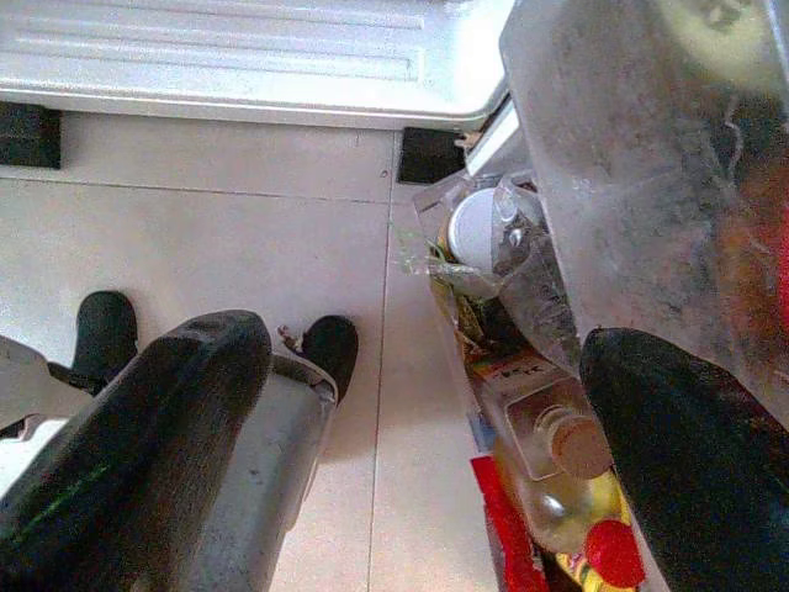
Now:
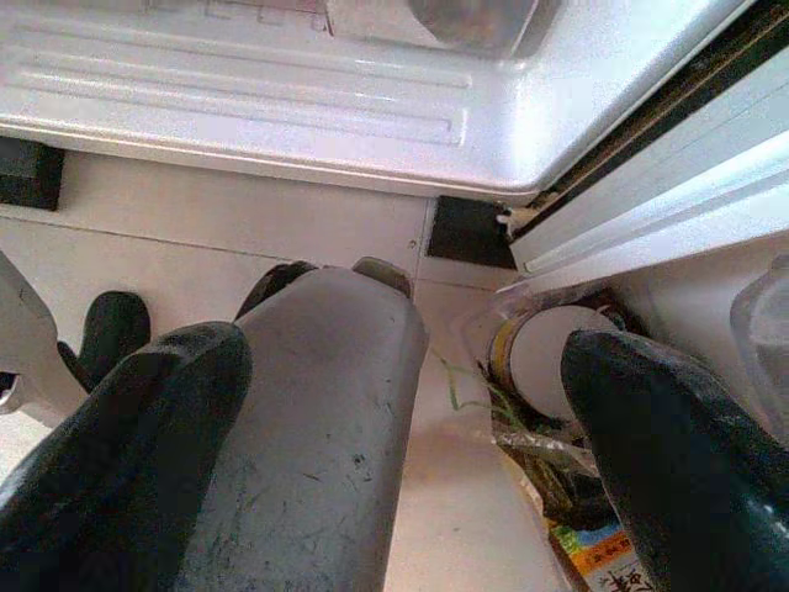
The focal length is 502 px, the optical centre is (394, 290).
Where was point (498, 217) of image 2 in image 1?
[456, 142]
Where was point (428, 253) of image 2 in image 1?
[399, 180]
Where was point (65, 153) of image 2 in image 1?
[62, 114]
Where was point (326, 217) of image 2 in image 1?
[306, 156]
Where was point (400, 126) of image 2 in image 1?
[366, 66]
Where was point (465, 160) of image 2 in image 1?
[424, 93]
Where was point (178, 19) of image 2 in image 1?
out of view
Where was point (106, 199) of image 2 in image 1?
[104, 154]
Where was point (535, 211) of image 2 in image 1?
[485, 131]
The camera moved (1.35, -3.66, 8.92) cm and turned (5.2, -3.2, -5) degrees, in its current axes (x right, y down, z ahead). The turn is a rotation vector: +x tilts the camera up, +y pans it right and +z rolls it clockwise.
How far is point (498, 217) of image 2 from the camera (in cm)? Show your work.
In image 1: (456, 142)
Lens distortion: small
Without the rotation = (456, 142) rotated by (-5.2, 3.2, 5) degrees = (494, 196)
Parallax in y = 196 - 217 = -21 px
Pixels from centre = 196 - 290 = -94 px
Depth = (focal length * move down - pixels from centre * move ahead) / parallax = (502 * (-3.66) - (-94) * 8.92) / (-21) = (-1837.32 - (-838.48)) / (-21) = -998.84 / (-21) = 47.6 cm
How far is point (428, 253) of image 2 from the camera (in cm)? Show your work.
In image 1: (399, 180)
Lens distortion: small
Without the rotation = (399, 180) rotated by (-5.2, 3.2, 5) degrees = (434, 229)
Parallax in y = 229 - 253 = -24 px
Pixels from centre = 229 - 290 = -61 px
Depth = (focal length * move down - pixels from centre * move ahead) / parallax = (502 * (-3.66) - (-61) * 8.92) / (-24) = (-1837.32 - (-544.12)) / (-24) = -1293.2 / (-24) = 53.9 cm
